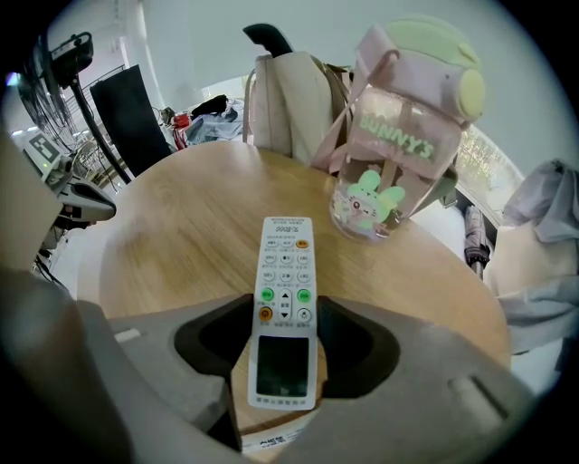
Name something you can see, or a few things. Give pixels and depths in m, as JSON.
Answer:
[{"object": "remote", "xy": [285, 273], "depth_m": 0.095}]

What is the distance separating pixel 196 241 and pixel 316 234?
135 mm

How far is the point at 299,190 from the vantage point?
0.605ft

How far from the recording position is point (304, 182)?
0.640 feet

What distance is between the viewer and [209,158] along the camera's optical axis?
0.257 m

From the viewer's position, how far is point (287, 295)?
0.286 ft

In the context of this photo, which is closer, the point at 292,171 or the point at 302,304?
the point at 302,304

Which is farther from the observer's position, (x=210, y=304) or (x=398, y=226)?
(x=398, y=226)

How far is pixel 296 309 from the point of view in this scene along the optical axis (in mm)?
82

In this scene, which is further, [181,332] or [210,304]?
[210,304]

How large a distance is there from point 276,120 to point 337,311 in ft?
0.983

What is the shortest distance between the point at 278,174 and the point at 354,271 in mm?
173

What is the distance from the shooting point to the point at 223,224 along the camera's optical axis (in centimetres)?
15.3

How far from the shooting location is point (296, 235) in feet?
0.366

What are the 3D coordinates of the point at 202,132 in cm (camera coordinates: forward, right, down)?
(45.3, -35.7, -40.1)

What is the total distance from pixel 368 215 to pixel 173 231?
0.719 ft

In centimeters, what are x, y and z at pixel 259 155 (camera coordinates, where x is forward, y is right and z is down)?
(25.0, -5.5, -14.3)

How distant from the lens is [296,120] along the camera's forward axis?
20.0cm
